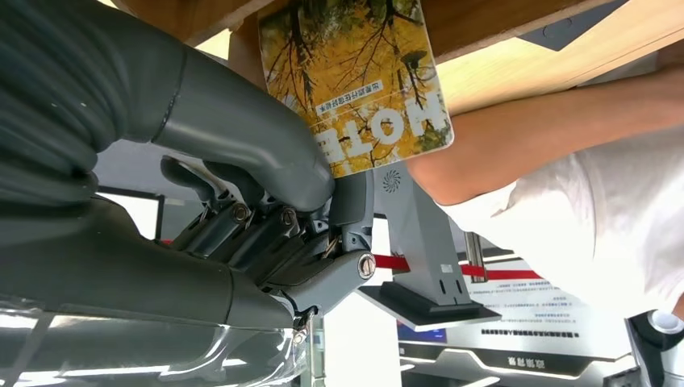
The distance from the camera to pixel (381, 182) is 4.7 ft.
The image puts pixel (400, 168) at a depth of 4.5 ft.
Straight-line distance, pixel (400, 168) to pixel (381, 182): 0.4 ft.
